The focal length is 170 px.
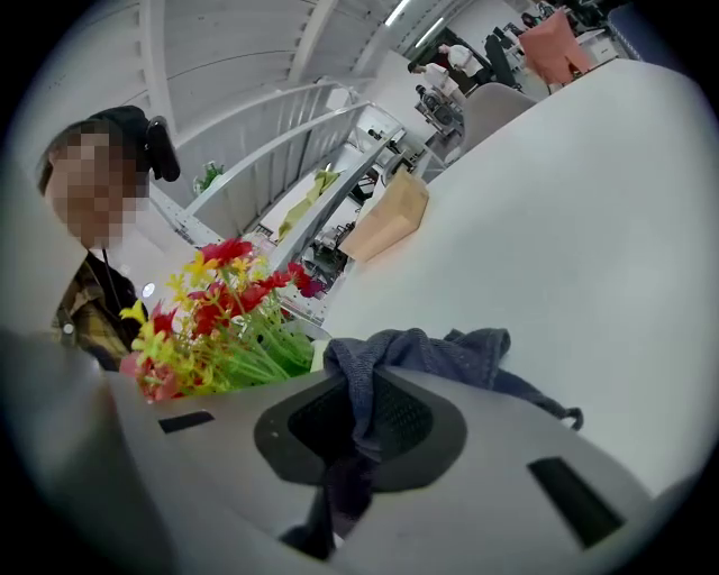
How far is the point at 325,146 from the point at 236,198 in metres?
1.050

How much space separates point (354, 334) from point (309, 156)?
155.1 cm

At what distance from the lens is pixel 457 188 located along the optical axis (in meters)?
0.244

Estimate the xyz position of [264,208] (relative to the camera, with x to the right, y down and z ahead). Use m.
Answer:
(-0.789, -0.589, 1.169)

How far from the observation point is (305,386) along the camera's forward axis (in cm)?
7.2

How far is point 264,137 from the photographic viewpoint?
106.2 cm

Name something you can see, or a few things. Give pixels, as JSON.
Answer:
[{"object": "dark blue cloth", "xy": [433, 354]}]

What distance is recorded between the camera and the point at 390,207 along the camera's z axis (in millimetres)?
271

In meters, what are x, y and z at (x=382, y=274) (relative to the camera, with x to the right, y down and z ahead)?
(0.035, -0.015, 0.320)

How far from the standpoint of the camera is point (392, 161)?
1499mm

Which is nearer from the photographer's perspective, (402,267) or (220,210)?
(402,267)

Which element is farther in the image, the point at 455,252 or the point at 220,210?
the point at 220,210

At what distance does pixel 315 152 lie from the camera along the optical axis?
1241 mm

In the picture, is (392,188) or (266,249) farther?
(266,249)

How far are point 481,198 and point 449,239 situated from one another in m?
0.073

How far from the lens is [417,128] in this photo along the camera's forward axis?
3661 millimetres

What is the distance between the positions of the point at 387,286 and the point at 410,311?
88mm

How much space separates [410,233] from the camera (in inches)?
11.78
